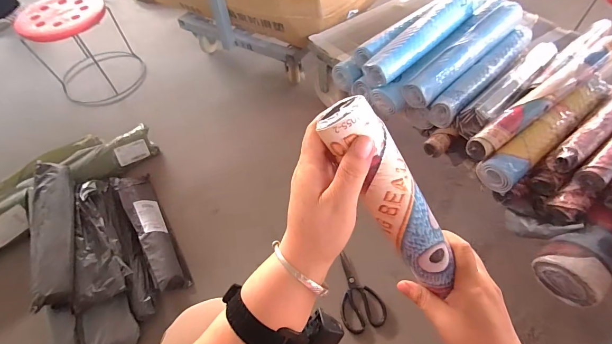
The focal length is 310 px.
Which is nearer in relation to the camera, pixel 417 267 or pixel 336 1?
pixel 417 267

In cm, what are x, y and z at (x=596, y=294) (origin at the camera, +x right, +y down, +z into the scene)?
(46.5, 19.5, 48.6)

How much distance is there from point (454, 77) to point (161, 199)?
935 millimetres

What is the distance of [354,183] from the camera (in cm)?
24.2

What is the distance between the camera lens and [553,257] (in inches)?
20.63

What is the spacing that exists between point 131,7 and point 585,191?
2.31 meters

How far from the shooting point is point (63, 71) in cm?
131.8

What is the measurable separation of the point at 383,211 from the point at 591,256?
1.522 ft

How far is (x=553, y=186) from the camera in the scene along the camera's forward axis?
576mm

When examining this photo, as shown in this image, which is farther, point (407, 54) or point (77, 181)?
point (77, 181)

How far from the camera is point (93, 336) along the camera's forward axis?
29.37 inches

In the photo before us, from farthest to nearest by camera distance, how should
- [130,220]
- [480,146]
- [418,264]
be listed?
[130,220], [480,146], [418,264]

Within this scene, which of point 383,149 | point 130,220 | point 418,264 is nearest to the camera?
point 383,149

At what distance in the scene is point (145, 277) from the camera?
2.828 ft

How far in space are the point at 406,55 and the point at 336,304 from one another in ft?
2.16

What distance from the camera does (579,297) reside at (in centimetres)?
50.9

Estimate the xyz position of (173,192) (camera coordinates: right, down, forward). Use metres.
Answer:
(-0.444, 0.069, 1.043)

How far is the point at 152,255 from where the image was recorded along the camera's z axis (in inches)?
33.55

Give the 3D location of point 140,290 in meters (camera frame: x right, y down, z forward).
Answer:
(-0.445, 0.321, 0.839)

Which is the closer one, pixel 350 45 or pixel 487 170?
pixel 487 170

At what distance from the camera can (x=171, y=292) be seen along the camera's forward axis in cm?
82.7

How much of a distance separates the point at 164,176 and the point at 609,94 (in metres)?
1.27

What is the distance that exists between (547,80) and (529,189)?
0.28m
